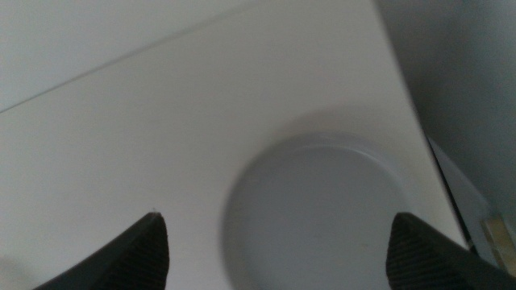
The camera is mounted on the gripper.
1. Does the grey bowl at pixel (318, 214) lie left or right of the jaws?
Right
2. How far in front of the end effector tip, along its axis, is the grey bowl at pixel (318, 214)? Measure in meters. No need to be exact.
0.20 meters
